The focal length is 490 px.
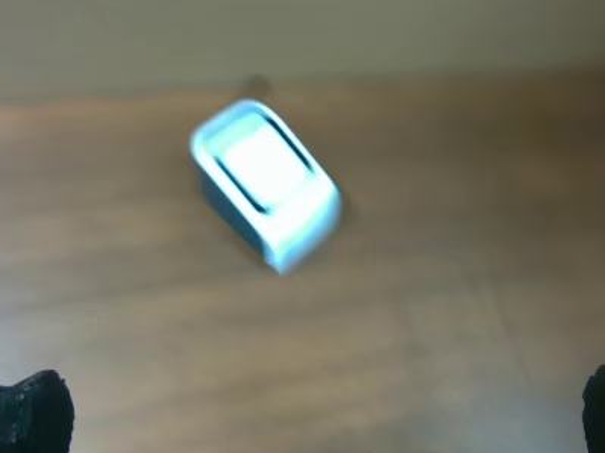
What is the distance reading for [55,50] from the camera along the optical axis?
474 mm

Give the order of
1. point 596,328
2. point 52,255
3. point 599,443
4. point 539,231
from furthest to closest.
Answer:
point 539,231, point 596,328, point 52,255, point 599,443

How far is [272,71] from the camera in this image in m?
0.567

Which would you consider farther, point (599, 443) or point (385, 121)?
point (385, 121)

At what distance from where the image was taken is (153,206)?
485 millimetres

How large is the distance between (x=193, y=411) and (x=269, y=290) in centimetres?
12.2

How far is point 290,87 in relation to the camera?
0.588 metres

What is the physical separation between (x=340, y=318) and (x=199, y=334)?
12.7 centimetres

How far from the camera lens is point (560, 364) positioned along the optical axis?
46.5cm

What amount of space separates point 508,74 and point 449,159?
195 millimetres

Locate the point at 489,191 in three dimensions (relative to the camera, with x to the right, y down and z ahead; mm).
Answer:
(216, -40, 557)

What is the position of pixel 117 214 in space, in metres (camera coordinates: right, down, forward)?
(-0.175, -0.012, 0.476)

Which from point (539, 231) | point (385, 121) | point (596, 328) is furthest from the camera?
point (385, 121)

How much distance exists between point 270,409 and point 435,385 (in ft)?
0.490

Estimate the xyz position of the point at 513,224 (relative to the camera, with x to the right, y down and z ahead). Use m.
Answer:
(0.237, -0.002, 0.539)

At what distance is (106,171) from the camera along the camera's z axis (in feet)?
1.630

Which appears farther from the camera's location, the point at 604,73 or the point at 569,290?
the point at 604,73

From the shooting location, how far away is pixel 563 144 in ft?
2.011

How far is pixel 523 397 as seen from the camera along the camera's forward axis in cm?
44.4

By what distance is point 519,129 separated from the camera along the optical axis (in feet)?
2.011

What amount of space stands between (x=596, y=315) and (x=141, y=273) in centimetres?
45.8

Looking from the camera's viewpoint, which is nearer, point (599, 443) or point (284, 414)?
point (599, 443)

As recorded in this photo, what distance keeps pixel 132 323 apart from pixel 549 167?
50.3 cm
